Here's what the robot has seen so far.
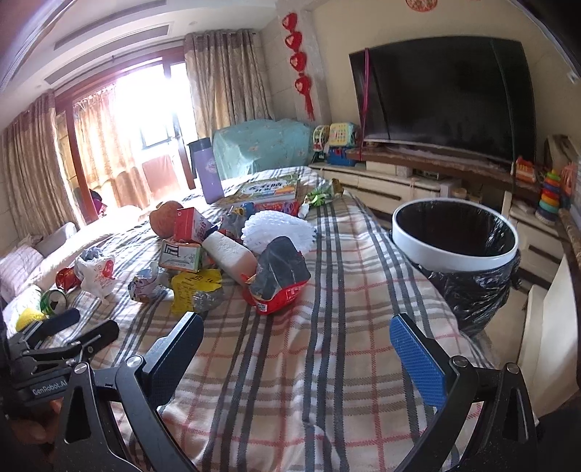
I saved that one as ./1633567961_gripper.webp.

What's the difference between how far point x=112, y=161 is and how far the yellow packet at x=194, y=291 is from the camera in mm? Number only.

2321

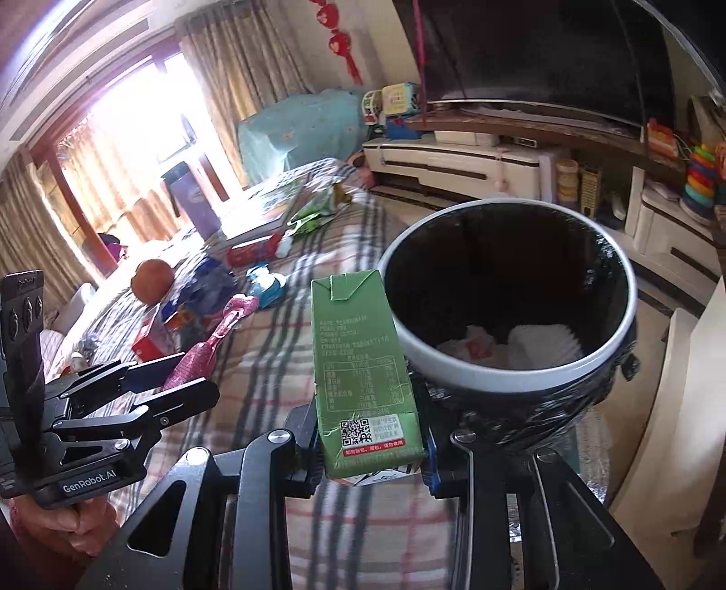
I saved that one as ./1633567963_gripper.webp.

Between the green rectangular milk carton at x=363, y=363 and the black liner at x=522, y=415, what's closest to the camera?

green rectangular milk carton

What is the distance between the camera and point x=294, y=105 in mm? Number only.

1650

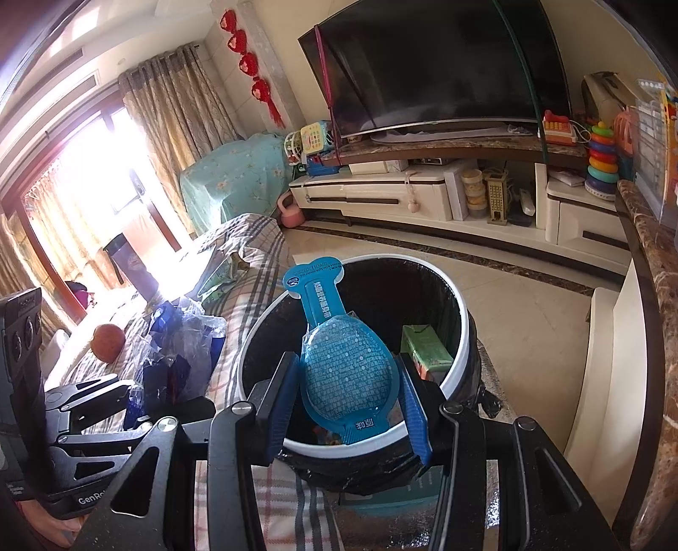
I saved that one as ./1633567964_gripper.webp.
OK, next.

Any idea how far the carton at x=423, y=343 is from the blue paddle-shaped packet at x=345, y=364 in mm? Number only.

142

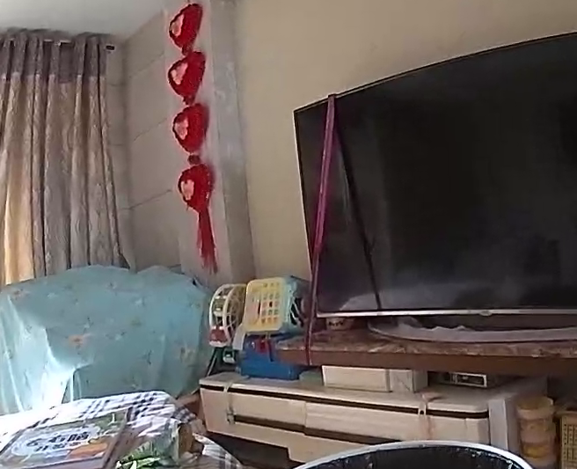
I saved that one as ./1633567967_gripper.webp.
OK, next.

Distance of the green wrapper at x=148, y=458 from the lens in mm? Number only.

494

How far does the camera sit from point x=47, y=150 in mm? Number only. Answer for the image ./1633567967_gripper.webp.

2713

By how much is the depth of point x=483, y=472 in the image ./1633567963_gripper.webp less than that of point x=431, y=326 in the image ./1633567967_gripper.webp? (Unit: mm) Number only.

1448

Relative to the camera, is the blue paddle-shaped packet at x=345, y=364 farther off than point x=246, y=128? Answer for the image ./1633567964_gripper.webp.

Nope.

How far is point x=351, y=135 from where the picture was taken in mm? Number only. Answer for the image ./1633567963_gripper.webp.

1549

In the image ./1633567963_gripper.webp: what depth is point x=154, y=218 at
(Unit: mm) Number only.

2759

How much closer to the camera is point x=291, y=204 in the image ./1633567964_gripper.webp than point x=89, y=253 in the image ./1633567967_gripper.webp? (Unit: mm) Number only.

1048

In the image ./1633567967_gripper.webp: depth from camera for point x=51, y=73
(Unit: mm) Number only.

2762

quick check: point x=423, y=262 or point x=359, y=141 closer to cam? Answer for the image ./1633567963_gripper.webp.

point x=423, y=262

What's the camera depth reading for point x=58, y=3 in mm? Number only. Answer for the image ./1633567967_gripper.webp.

2538

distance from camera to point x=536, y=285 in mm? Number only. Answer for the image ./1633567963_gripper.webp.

255

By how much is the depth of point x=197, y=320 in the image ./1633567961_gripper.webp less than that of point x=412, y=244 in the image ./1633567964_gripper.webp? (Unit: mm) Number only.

1084

